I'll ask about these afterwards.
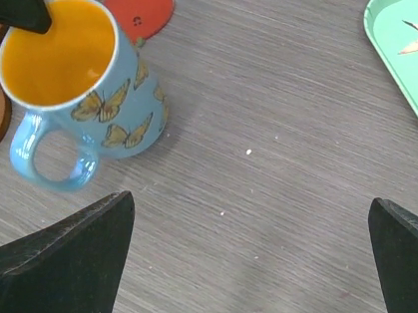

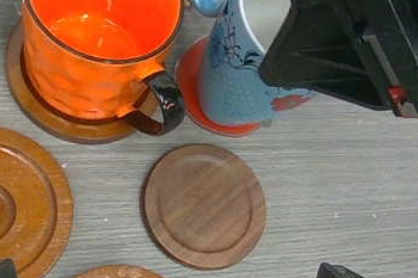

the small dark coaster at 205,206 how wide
~0.089 m
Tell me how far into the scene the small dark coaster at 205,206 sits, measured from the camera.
~0.357 m
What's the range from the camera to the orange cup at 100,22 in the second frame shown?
~0.353 m
